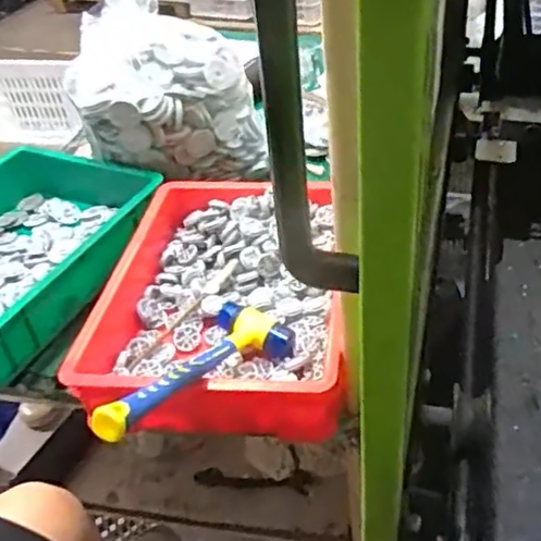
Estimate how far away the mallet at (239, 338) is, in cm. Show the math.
Edges: (87, 424), (288, 327)
Actual size ~ 20.9 cm
Size in pixels = sqrt((288 - 87)**2 + (424 - 327)**2) = 223 px
Focal length ~ 650 px
Depth = focal length * actual size / size in pixels = 650 * 20.9 / 223 = 60.9 cm
